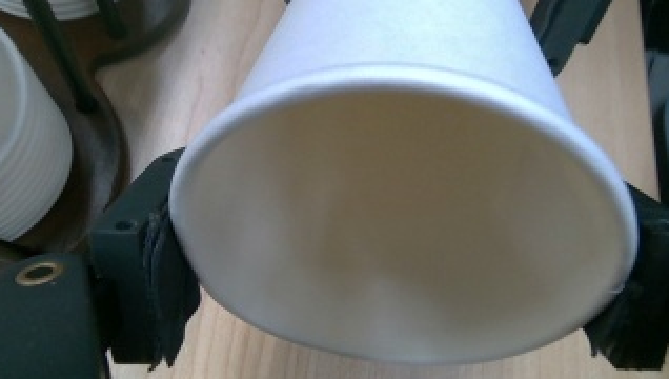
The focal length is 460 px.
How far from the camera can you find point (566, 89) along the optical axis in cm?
26.8

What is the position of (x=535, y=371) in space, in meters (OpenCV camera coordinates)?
(0.091, 0.082, 0.212)

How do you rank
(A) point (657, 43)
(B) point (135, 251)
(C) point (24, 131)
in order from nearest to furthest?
(B) point (135, 251), (C) point (24, 131), (A) point (657, 43)

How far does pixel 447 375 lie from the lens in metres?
0.202

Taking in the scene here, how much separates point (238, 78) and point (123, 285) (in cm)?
16.5

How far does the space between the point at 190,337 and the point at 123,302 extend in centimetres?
12.2

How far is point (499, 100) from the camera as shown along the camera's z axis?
5.3 centimetres

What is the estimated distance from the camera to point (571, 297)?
7.6cm

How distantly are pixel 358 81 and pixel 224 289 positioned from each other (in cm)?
4.9

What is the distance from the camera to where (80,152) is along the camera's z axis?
0.180m

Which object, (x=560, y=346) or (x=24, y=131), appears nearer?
(x=24, y=131)

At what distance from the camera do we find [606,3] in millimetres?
117

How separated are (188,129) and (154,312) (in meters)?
0.148

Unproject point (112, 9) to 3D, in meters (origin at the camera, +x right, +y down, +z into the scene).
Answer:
(-0.091, -0.074, 0.181)

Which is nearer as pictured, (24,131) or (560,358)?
(24,131)

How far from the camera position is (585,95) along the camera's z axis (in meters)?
0.270

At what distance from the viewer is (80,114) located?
184mm

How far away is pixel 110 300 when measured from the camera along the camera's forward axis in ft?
0.220

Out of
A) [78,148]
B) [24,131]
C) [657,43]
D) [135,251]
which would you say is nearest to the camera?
[135,251]

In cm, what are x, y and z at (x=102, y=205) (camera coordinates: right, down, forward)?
(-9.2, 0.6, 17.7)

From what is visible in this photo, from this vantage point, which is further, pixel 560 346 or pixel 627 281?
pixel 560 346

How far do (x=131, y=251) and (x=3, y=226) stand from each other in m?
0.117

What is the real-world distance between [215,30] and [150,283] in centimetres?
18.3
